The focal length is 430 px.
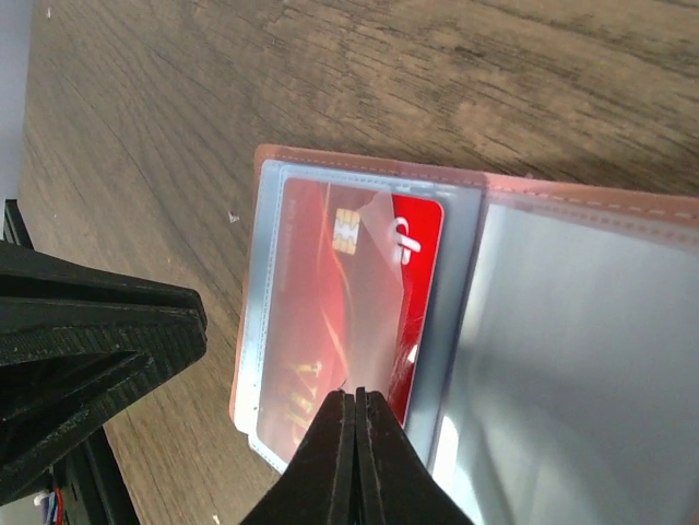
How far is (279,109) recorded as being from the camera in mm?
145

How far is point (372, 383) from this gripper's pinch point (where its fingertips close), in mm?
11

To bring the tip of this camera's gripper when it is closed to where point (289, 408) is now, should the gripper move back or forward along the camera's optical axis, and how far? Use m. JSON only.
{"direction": "forward", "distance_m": 0.031}

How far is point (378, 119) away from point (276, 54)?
2.10 inches

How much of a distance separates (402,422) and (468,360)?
0.02m

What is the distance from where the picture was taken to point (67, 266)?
0.12 meters

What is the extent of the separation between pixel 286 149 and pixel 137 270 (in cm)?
14.1

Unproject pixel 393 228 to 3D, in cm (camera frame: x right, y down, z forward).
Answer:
(1.1, -0.8, 9.8)

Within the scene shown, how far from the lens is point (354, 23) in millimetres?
120

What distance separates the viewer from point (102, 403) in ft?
0.39

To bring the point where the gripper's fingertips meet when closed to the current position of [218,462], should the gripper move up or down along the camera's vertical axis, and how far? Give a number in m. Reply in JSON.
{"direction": "down", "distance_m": 0.053}

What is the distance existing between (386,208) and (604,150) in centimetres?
4.5

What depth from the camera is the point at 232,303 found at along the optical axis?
171mm

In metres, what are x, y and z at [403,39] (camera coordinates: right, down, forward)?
(0.015, -0.057, 0.109)

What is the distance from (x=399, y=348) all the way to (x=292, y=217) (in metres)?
0.05

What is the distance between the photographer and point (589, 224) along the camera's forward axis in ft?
0.25

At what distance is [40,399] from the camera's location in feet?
0.41

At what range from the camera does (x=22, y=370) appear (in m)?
0.13

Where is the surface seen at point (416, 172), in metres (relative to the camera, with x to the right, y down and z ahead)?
(0.017, -0.023, 0.107)

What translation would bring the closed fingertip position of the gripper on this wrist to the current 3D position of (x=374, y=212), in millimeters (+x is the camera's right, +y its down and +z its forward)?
(5, -46, 6)

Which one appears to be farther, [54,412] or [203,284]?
[203,284]

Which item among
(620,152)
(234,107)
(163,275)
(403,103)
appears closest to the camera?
(620,152)

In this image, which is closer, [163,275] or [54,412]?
[54,412]

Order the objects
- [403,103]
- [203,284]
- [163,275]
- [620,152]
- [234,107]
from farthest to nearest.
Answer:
[163,275]
[203,284]
[234,107]
[403,103]
[620,152]

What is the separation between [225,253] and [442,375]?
110mm

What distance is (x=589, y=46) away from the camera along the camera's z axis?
0.08 m

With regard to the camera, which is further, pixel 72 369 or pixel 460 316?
pixel 72 369
